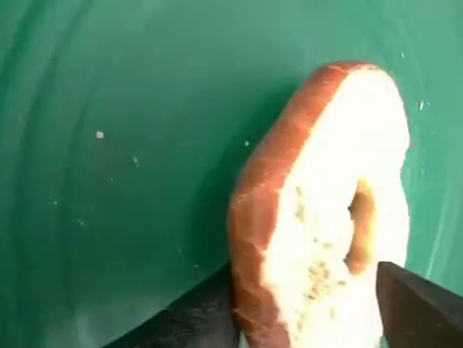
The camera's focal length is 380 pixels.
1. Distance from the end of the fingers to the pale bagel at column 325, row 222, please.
19 millimeters, roughly.
